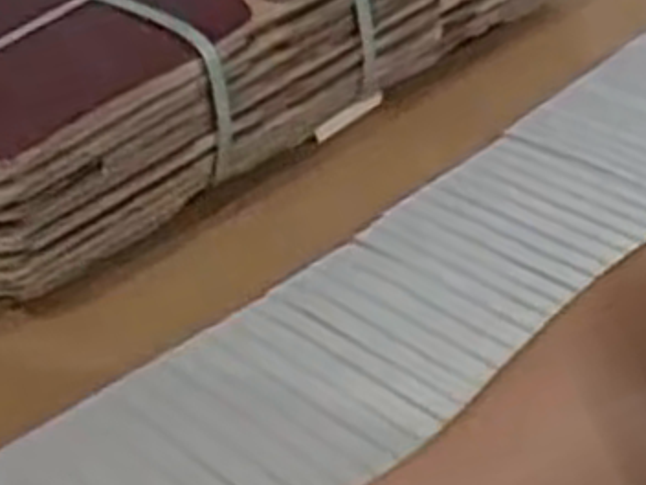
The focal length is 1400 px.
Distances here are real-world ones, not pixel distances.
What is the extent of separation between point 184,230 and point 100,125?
0.103 meters

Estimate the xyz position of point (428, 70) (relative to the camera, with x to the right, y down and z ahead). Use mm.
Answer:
(62, -102, 833)

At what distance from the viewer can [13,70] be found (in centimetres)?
67.0

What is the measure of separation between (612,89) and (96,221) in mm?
342

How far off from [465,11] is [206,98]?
208mm

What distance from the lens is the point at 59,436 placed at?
23.42 inches

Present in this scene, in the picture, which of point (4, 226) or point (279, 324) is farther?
point (279, 324)

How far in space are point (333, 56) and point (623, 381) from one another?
37.6 cm

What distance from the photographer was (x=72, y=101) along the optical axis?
685mm

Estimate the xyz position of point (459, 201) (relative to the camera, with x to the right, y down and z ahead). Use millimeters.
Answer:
(72, -22, 751)

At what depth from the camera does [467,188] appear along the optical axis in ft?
2.487

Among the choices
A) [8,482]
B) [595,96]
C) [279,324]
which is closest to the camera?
[8,482]

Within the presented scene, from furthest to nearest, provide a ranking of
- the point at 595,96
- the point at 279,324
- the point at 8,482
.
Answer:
the point at 595,96, the point at 279,324, the point at 8,482

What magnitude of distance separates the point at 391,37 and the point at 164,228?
17.4cm

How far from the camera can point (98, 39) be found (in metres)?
0.691

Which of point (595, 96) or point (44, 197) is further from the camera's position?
point (595, 96)

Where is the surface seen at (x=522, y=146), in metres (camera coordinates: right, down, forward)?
(0.109, -0.053, 0.785)

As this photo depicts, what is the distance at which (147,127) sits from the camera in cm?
64.8

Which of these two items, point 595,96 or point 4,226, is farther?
point 595,96

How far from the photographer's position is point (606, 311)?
0.399 meters

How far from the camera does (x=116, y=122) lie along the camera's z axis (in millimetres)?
630

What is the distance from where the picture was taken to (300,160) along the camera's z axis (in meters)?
0.780

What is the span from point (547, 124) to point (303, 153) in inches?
5.50
